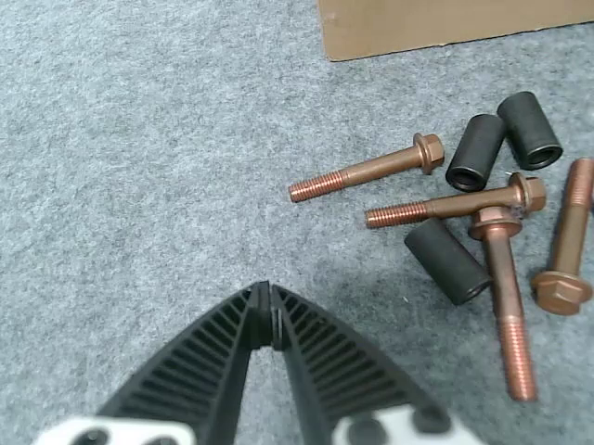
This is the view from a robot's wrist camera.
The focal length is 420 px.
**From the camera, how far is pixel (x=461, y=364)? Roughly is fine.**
around 143mm

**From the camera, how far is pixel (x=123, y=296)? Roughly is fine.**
around 155mm

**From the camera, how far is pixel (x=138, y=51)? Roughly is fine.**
around 199mm

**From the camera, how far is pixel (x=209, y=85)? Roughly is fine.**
around 184mm

